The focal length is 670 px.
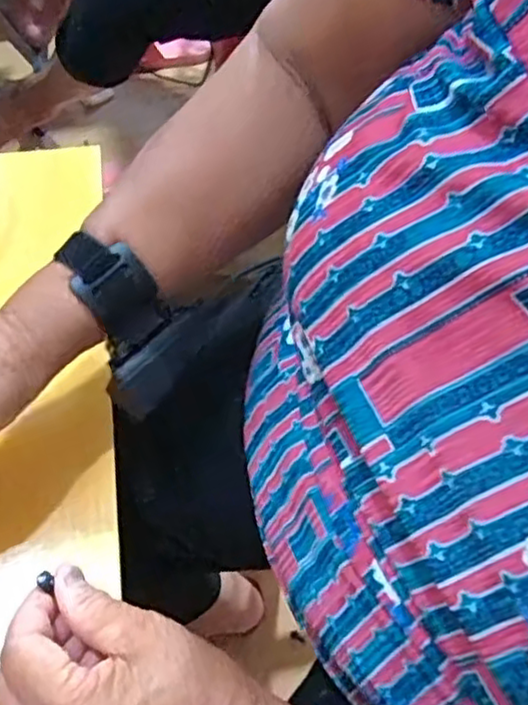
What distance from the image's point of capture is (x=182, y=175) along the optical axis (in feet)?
1.102

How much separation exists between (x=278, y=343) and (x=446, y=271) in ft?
0.498

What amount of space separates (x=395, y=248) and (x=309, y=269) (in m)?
0.041

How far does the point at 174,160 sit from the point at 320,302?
0.435 ft

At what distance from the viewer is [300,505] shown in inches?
12.64

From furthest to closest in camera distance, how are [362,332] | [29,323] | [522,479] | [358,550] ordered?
[29,323], [358,550], [362,332], [522,479]

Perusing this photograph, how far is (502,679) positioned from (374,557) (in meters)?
0.065

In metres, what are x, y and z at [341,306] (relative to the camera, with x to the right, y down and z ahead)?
(0.026, -0.017, 0.247)

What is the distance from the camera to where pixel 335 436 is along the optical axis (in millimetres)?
283

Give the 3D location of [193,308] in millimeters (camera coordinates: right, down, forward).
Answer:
(-40, -24, 363)

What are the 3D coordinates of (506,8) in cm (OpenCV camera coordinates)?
(6.7, -9.8, 20.0)

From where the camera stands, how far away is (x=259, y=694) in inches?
11.33

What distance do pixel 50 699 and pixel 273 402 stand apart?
166mm

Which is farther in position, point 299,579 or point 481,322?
point 299,579

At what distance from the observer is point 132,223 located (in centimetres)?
33.2

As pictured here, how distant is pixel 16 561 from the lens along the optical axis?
35.4 cm

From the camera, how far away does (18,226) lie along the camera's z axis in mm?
481

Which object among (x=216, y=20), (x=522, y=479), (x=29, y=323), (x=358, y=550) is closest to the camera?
(x=522, y=479)

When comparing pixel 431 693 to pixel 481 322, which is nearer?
pixel 481 322

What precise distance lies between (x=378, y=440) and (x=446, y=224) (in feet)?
0.252

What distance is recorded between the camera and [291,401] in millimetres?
330

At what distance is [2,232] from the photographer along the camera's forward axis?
473mm

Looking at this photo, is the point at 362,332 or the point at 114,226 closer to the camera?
the point at 362,332
